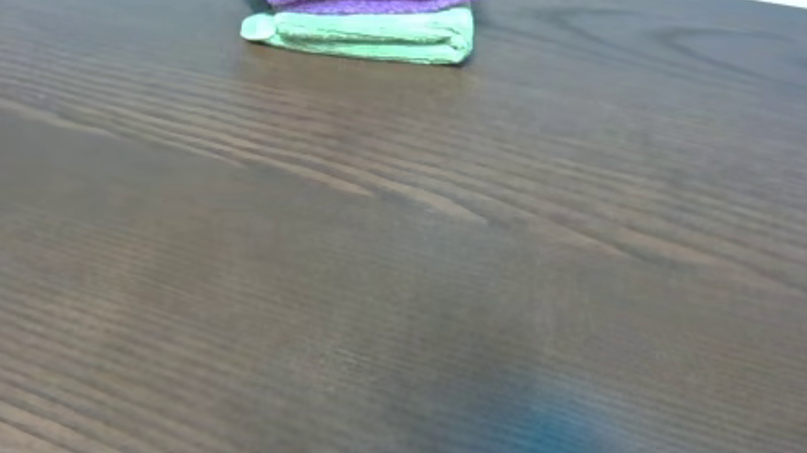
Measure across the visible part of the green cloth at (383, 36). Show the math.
Actual size ≈ 14.5 cm
Edge pixels: (260, 41), (473, 34)
Size in the image = √((473 − 260)² + (41 − 34)²) = 213 px
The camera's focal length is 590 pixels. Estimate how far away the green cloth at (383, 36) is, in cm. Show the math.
Distance from the camera = focal length × actual size ÷ size in the image = 590 × 14.5 ÷ 213 = 40.2 cm
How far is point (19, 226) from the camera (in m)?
0.294
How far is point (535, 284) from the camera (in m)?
0.281
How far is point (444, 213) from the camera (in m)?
0.309
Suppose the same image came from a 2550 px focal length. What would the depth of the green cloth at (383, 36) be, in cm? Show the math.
Distance from the camera = focal length × actual size ÷ size in the image = 2550 × 14.5 ÷ 213 = 173.6 cm
